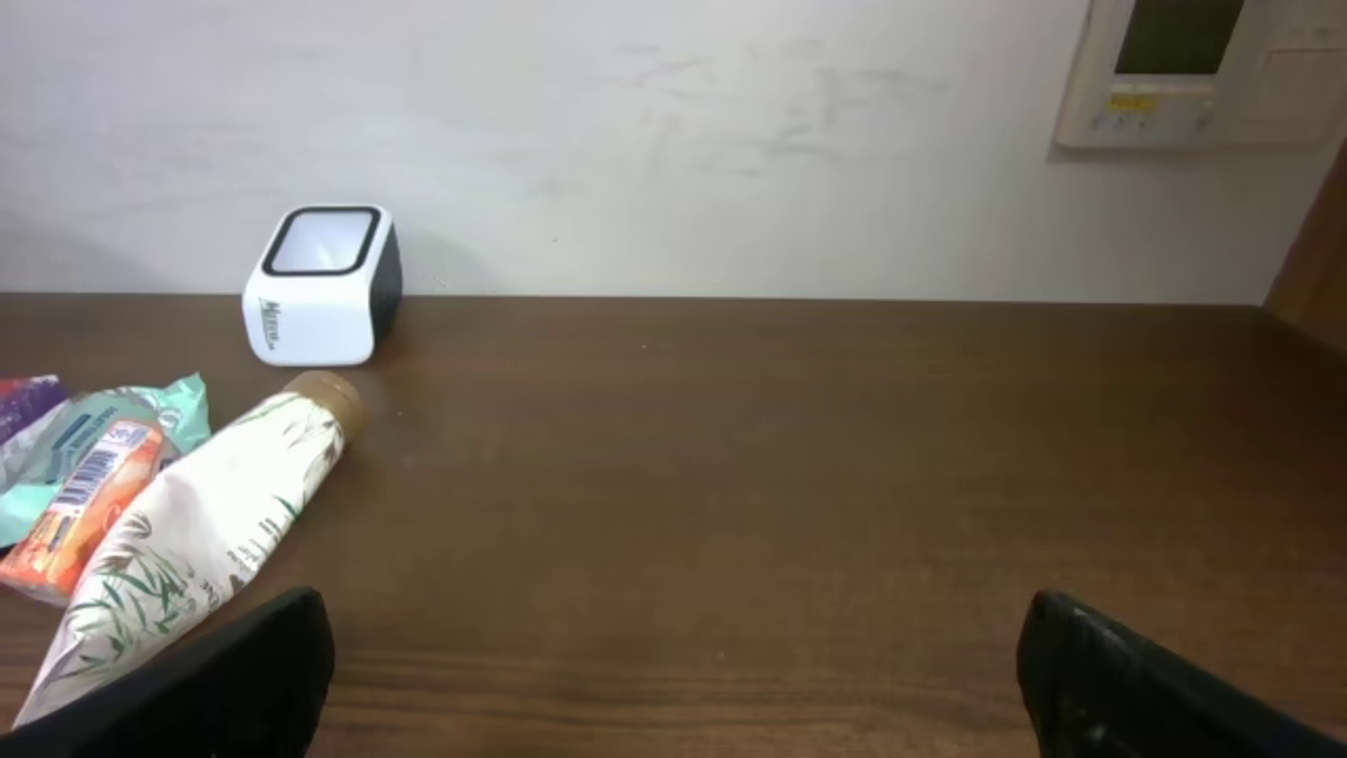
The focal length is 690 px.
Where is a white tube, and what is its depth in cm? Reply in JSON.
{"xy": [200, 525], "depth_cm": 29.0}
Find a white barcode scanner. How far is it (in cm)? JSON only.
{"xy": [323, 283], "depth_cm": 48.9}
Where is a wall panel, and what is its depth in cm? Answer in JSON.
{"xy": [1200, 76], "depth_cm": 54.8}
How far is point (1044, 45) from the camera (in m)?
0.546
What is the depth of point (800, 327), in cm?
59.2
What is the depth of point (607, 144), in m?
0.579
